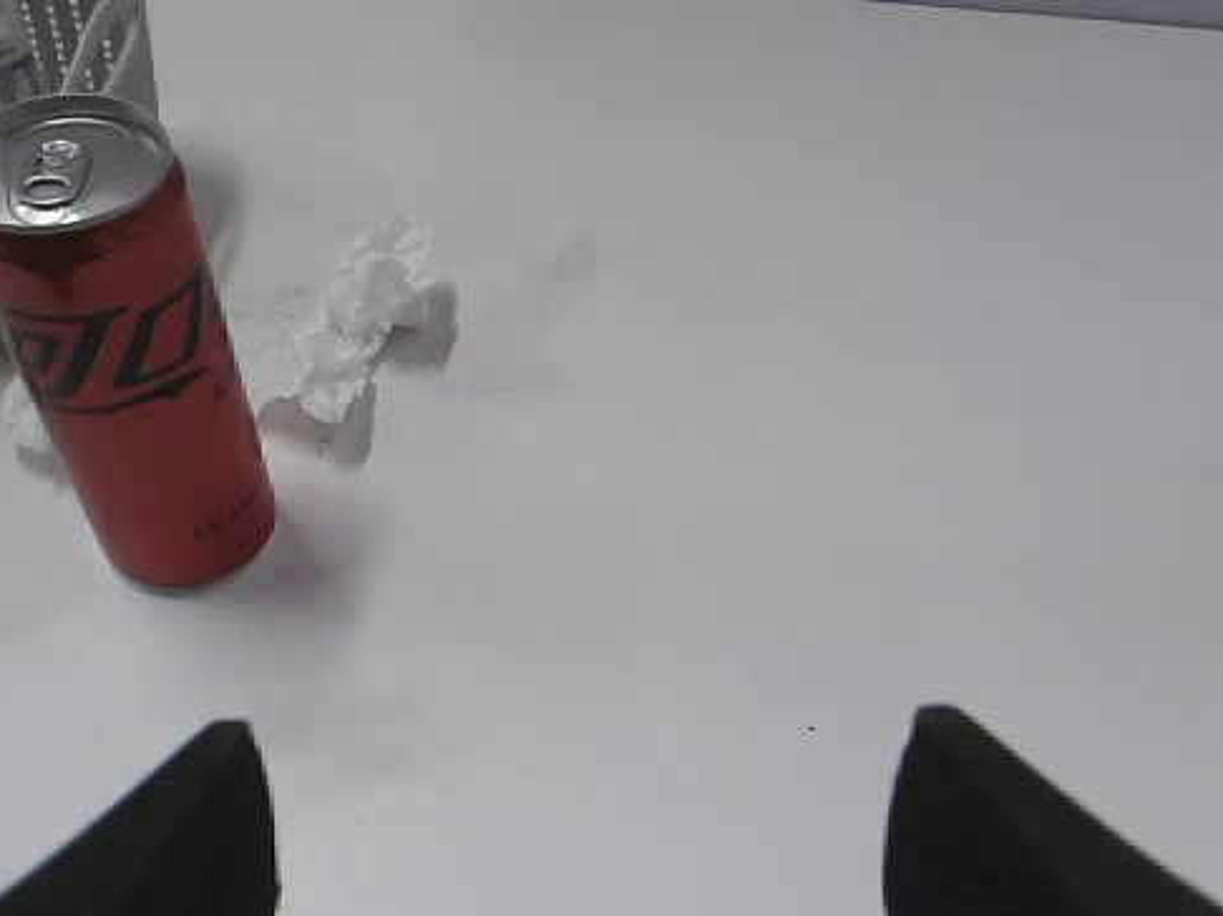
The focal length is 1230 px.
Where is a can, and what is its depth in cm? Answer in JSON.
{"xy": [69, 187], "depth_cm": 28.7}
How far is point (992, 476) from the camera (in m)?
0.425
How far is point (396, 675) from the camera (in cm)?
36.8
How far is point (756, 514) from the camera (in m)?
0.412
